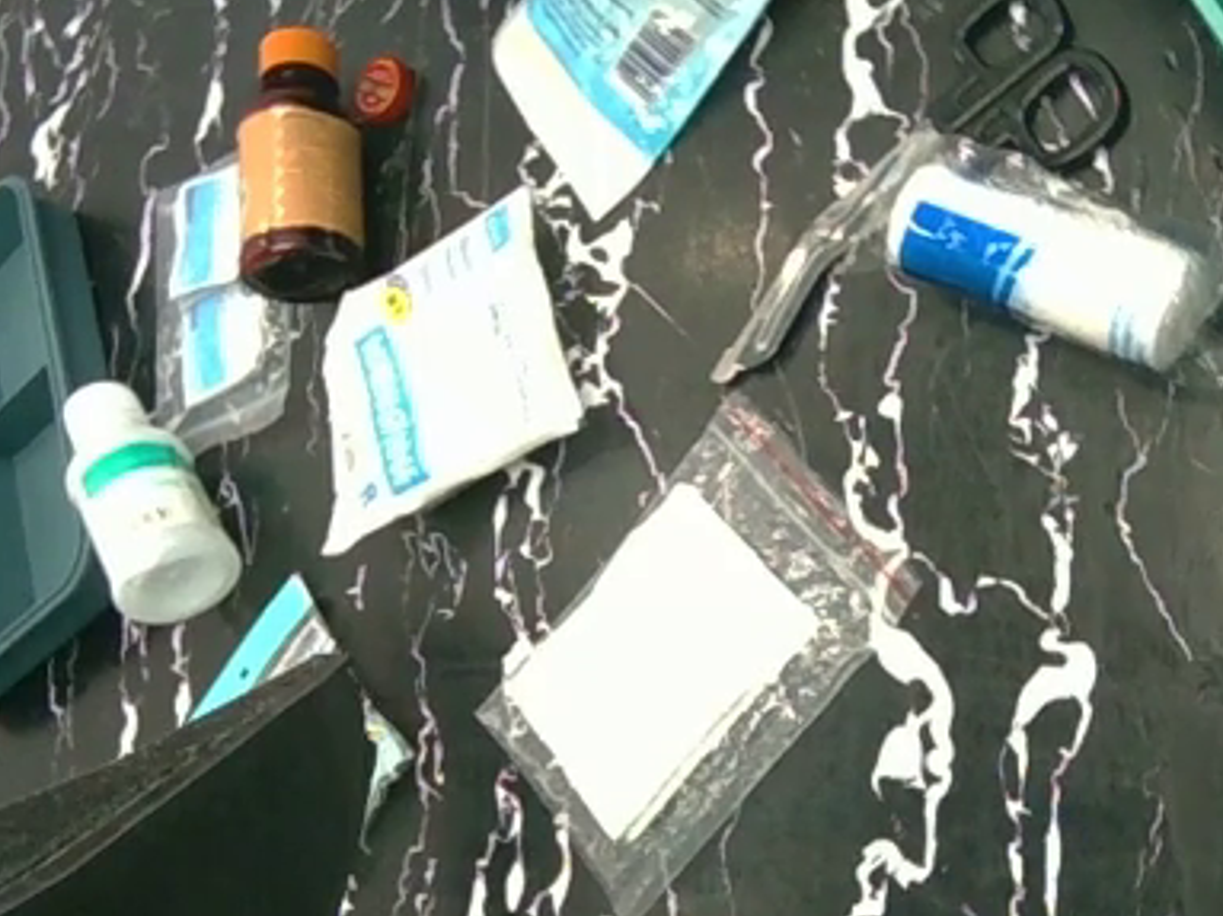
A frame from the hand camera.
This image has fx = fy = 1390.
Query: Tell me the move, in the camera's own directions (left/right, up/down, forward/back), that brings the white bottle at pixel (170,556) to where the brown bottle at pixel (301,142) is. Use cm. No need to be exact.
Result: right by 5, up by 15, forward by 0
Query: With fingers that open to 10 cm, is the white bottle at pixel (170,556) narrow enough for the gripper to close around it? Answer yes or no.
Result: yes
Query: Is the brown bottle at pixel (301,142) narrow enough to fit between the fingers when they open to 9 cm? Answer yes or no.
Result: yes
